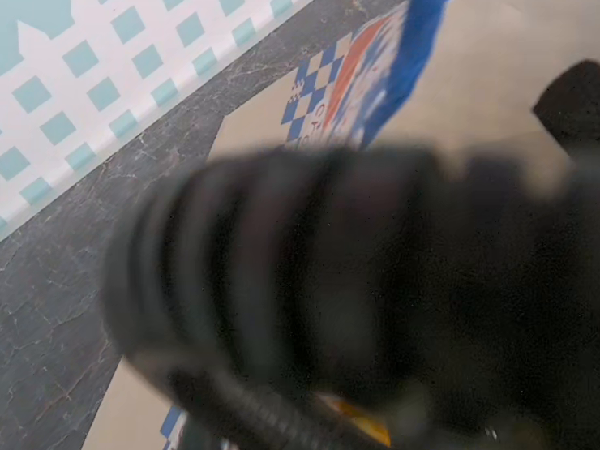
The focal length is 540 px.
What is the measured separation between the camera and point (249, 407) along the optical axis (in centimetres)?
8.3

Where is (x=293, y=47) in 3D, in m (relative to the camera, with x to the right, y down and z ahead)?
(-0.008, -0.187, 0.589)

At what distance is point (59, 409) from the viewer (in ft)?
1.45

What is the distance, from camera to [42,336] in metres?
0.48

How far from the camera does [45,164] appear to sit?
0.56 meters

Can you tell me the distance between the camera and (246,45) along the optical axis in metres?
0.65

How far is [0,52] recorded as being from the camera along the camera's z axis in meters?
0.46

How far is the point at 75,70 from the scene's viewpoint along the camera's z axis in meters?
0.52

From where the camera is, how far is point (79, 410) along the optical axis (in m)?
0.44

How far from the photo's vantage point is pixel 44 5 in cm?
46.4

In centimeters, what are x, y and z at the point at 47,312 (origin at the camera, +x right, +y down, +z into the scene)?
(-23.2, 7.3, 48.7)

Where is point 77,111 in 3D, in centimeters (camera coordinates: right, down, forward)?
(-24.2, -11.5, 55.3)
